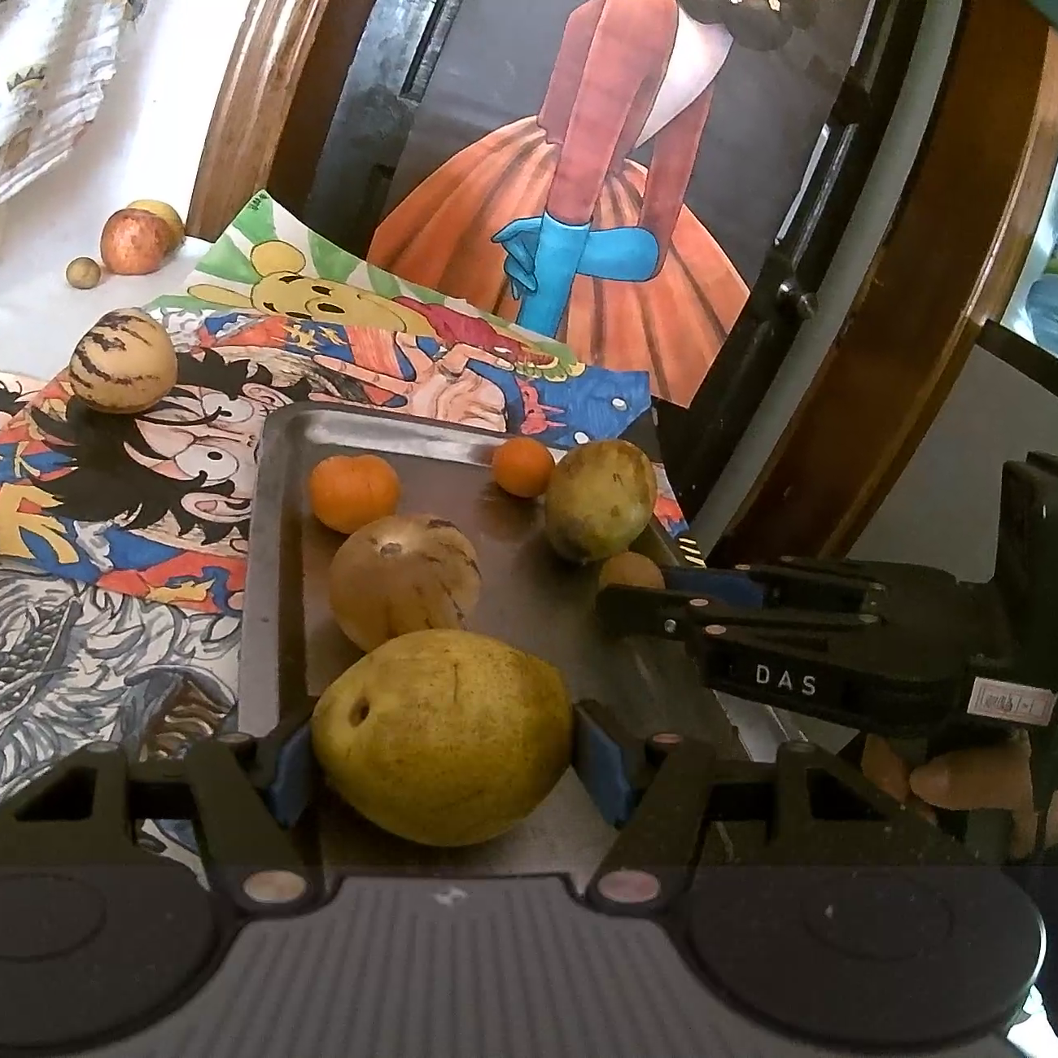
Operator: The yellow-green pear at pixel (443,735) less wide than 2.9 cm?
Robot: No.
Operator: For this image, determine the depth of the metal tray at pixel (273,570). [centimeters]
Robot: Around 19.4 cm.
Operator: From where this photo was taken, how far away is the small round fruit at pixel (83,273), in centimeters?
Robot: Around 36.1 cm.
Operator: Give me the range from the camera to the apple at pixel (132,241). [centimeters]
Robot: Around 39.3 cm.
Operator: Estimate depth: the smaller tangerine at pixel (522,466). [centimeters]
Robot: Around 30.1 cm.
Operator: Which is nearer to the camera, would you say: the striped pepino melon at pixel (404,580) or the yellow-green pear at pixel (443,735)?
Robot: The yellow-green pear.
